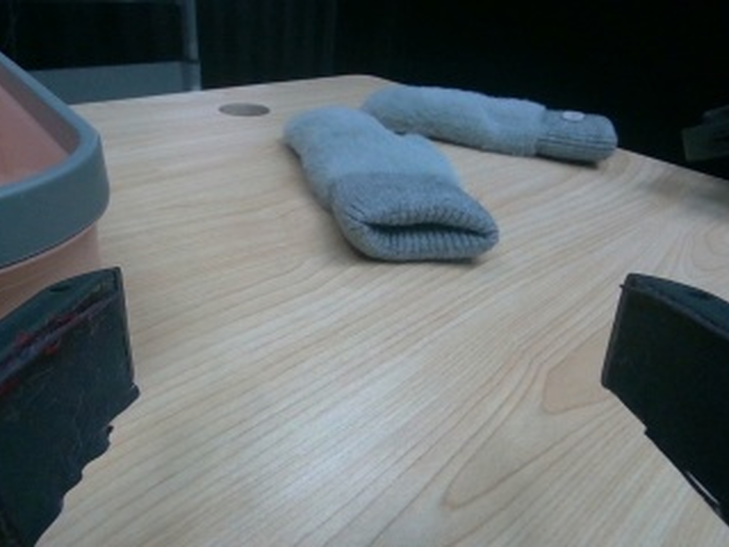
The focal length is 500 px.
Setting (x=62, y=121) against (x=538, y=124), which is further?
(x=538, y=124)

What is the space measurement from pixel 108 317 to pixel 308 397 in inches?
4.32

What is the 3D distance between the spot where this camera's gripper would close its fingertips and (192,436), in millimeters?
82

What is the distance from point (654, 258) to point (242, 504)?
27.2cm

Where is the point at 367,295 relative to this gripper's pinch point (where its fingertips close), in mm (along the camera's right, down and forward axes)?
(2, 3, 122)

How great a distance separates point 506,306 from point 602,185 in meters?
0.217

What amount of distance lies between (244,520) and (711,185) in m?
0.458

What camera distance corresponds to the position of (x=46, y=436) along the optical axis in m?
0.060

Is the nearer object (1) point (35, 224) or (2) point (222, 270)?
(1) point (35, 224)

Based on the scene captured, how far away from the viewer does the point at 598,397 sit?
0.196 meters

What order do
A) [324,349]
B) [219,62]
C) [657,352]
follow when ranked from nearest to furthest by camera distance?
1. [657,352]
2. [324,349]
3. [219,62]

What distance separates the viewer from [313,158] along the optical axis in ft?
1.044

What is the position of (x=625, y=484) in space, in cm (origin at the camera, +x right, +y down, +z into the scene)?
(8.2, 6.7, 16.3)

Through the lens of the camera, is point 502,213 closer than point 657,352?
No

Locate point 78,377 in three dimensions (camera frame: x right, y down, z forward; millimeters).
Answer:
(-41, 15, 67)

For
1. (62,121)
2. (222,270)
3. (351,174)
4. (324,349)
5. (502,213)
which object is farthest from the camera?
(502,213)

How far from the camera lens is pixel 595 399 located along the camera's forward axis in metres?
0.194

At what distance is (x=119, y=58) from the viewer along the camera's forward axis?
147.0 centimetres

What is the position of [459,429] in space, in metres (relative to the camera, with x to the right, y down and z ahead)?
(0.032, 0.054, 0.173)

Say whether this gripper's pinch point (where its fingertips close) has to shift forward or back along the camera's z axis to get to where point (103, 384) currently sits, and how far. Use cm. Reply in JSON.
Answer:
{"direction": "back", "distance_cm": 4.0}

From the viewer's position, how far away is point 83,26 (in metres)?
1.371

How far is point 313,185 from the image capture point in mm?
312

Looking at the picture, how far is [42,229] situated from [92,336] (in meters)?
0.043

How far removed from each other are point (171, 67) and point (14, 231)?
173.0 centimetres

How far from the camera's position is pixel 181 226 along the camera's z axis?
10.65 inches

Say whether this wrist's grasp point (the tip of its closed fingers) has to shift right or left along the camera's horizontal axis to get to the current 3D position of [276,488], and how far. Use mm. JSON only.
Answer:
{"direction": "left", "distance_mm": 26}

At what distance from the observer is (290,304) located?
0.222 m
